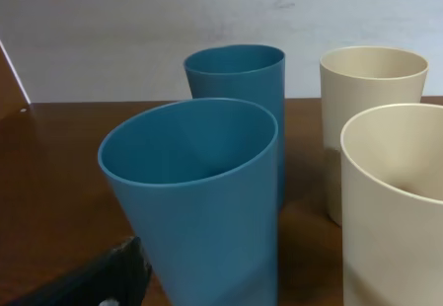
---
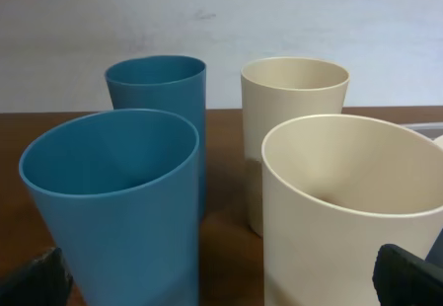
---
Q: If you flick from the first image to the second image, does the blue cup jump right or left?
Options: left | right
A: left
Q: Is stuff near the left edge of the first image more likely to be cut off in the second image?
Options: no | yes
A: yes
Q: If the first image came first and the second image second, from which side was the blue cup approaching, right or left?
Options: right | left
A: right
